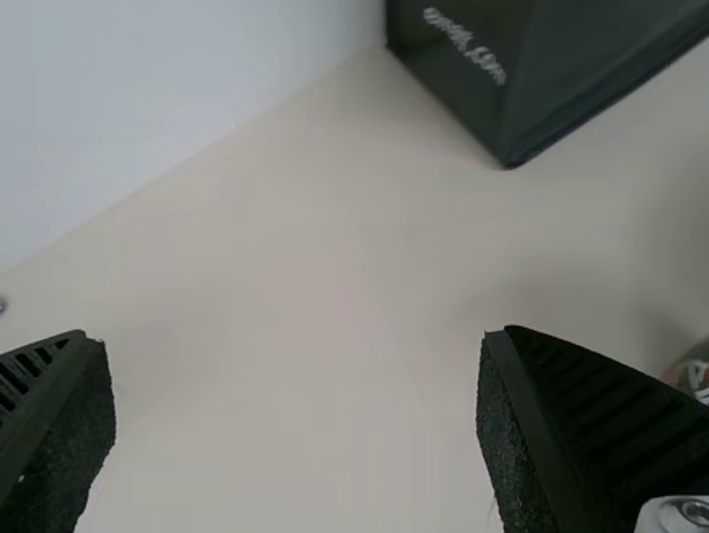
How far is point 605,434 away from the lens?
0.287 feet

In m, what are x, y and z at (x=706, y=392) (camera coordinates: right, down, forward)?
(0.146, 0.052, 0.261)

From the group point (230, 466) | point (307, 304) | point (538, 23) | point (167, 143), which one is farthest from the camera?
point (167, 143)

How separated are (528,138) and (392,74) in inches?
4.11

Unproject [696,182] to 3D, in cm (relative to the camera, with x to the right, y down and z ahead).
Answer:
(20.5, -5.0, 38.1)

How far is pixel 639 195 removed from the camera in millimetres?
381

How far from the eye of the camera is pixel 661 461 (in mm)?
82

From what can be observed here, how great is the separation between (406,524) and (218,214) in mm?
217

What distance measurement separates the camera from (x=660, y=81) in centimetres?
40.9

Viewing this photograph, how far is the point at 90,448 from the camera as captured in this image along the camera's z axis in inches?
4.22

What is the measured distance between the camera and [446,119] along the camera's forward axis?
0.41 m

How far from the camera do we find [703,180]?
15.00 inches

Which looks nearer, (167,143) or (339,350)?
(339,350)

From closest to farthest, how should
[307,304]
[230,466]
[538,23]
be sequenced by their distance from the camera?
[538,23]
[230,466]
[307,304]

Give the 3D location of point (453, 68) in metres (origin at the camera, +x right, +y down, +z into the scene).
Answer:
(0.058, -0.118, 0.378)

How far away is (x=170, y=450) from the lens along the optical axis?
347mm

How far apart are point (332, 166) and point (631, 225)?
7.28 inches

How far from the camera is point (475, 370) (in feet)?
1.15

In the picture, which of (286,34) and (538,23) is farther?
(286,34)

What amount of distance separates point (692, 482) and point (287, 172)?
35.1 cm

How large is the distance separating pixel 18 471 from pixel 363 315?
291mm

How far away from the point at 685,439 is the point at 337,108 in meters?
0.37

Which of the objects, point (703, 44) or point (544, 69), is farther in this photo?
point (703, 44)
